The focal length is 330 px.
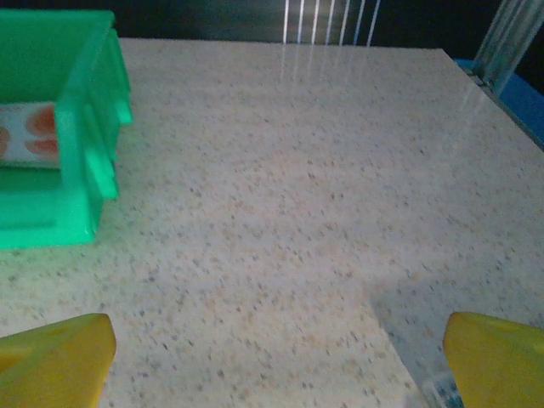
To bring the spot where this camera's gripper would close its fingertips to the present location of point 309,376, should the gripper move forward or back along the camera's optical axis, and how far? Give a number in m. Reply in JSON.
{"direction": "forward", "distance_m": 0.060}

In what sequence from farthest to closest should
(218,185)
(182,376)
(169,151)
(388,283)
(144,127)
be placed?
(144,127) → (169,151) → (218,185) → (388,283) → (182,376)

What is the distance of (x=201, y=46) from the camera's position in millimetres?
408

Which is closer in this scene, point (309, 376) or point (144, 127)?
point (309, 376)

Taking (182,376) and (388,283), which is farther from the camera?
(388,283)

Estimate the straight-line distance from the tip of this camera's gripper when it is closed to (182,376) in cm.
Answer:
8.3

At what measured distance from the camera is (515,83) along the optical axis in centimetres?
42.4

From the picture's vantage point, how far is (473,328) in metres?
0.081

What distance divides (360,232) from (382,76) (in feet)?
0.793

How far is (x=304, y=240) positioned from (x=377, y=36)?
352 millimetres

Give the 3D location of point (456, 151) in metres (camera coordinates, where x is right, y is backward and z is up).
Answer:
(0.158, -0.284, 0.048)

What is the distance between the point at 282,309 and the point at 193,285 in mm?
51

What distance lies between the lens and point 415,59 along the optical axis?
419 millimetres

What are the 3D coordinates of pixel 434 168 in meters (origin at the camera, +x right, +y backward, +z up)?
(0.130, -0.266, 0.031)

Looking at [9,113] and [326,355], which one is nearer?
[326,355]

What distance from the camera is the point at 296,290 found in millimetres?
185

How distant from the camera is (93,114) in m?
0.180

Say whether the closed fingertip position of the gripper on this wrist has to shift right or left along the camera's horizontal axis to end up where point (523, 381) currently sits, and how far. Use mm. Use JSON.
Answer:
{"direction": "right", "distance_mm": 48}

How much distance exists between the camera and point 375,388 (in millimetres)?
152

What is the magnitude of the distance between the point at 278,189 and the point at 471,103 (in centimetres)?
25.1

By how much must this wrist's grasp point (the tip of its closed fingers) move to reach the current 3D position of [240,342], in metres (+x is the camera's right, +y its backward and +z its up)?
(-0.017, -0.070, -0.032)

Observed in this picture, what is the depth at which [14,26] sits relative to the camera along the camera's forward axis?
233 mm

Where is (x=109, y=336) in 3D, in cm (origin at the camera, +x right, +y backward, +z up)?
(-4.6, -9.2, -3.6)

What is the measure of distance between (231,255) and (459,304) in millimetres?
132

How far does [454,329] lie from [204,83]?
32.2cm

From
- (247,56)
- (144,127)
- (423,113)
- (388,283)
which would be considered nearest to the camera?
(388,283)

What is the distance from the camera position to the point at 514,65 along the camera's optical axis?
16.60 inches
